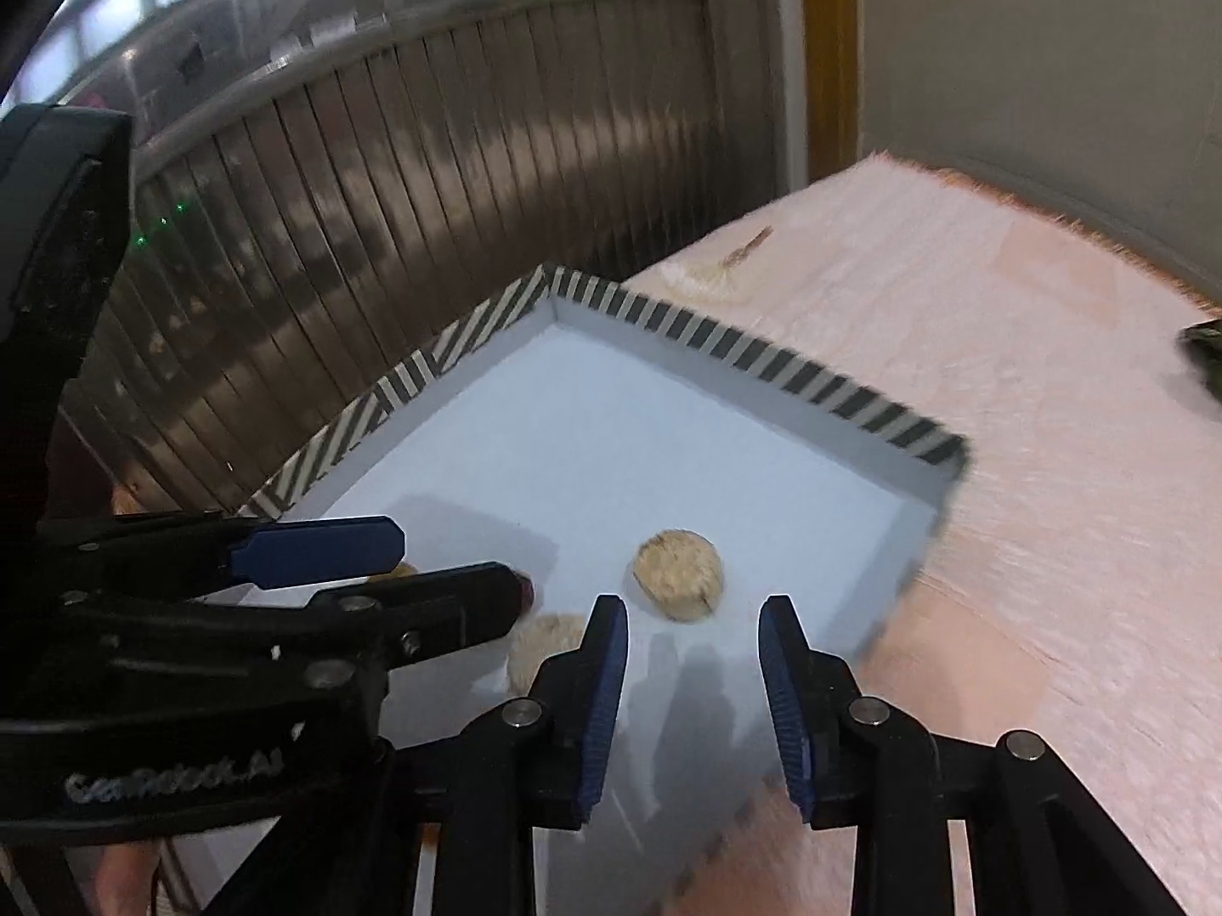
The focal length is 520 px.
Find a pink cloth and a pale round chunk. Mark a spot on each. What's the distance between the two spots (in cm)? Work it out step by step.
Pink cloth: at (1102, 550), depth ~ 16.3 cm
Pale round chunk: at (677, 565), depth ~ 16.2 cm
Difference in the image plane ~ 17.4 cm
Depth difference = 16.3 - 16.2 = 0.1 cm
Straight-line distance = sqrt(difference in the image plane**2 + depth difference**2) = sqrt(17.4**2 + 0.1**2) = 17.4 cm
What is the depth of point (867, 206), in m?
0.362
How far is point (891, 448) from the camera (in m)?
0.180
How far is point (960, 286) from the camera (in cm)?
28.2
